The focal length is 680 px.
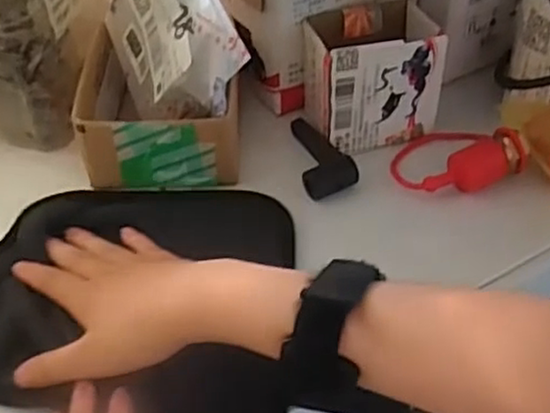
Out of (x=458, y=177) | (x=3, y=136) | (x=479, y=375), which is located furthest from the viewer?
(x=3, y=136)

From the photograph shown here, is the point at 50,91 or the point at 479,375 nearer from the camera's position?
the point at 479,375

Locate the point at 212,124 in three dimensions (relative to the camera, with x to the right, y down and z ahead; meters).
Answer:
(-0.040, -0.053, 0.443)

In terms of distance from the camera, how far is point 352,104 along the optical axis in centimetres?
46.8

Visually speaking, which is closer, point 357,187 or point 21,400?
point 21,400

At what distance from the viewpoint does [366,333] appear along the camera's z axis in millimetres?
273

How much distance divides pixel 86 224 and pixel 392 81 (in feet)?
0.736

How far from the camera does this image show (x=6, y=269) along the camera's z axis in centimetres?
42.9

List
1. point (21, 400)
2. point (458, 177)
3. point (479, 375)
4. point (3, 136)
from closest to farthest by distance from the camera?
point (479, 375)
point (21, 400)
point (458, 177)
point (3, 136)

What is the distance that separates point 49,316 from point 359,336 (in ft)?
0.670

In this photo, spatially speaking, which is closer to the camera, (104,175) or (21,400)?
(21,400)

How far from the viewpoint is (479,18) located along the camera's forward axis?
518 millimetres

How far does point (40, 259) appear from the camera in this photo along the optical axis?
16.97 inches

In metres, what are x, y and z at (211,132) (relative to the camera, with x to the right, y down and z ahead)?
(-0.041, -0.048, 0.446)

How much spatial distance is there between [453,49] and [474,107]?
0.051 metres

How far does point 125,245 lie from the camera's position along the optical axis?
0.440 metres

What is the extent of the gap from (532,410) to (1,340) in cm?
28.8

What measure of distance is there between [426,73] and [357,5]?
0.232ft

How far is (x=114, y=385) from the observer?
35.6 cm

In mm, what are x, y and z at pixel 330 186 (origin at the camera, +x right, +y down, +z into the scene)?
(38, -14, 467)

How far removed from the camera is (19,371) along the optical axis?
37.5 centimetres

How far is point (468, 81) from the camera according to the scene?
0.528m

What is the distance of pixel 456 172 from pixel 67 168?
0.282m
